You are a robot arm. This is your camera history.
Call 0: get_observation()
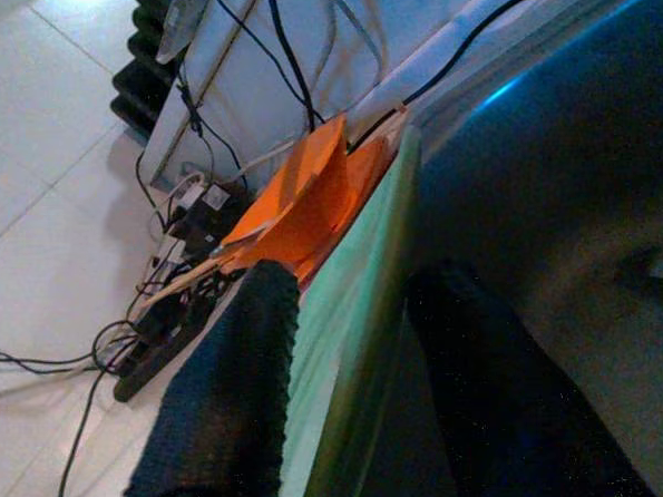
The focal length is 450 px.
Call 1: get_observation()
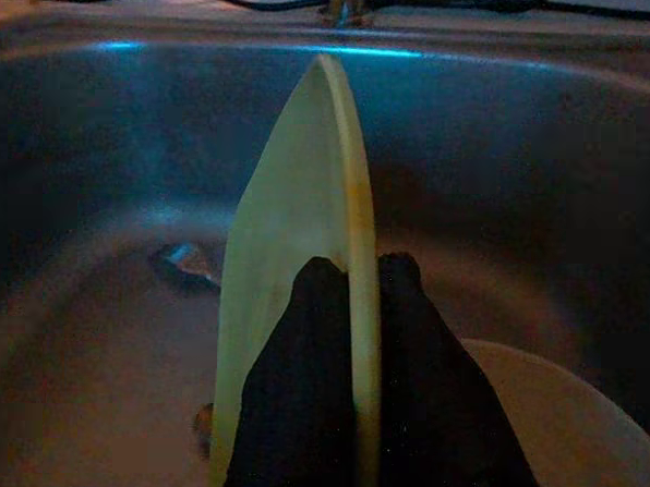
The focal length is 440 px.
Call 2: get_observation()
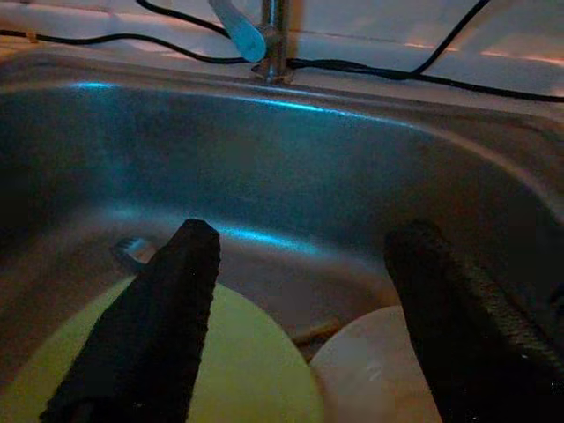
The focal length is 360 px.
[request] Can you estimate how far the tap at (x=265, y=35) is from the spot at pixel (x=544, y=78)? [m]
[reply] Approximately 0.282 meters.
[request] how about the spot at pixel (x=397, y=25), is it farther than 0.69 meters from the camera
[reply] Nope.
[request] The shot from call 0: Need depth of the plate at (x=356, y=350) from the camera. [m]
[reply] Approximately 0.082 meters.
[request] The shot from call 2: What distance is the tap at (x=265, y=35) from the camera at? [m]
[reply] Approximately 0.327 meters.
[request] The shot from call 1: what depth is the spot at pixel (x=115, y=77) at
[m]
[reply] Approximately 0.341 meters.
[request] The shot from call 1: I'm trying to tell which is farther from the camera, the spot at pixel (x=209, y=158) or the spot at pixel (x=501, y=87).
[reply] The spot at pixel (x=209, y=158).
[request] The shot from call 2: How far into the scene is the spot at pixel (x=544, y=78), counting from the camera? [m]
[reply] Approximately 0.351 meters.
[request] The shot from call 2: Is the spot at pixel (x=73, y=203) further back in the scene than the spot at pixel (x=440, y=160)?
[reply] Yep.
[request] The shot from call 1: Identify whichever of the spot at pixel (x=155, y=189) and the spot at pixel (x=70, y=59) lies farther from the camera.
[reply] The spot at pixel (x=155, y=189).
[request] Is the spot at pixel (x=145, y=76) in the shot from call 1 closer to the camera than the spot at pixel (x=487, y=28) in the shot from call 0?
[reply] Yep.
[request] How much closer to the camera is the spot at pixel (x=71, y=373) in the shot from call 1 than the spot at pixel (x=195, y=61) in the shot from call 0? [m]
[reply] 0.262 meters.
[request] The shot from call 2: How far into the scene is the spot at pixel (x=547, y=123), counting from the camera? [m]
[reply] Approximately 0.310 meters.
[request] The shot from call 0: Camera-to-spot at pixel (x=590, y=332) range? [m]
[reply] Approximately 0.358 meters.
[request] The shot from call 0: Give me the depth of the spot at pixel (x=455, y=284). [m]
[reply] Approximately 0.085 meters.
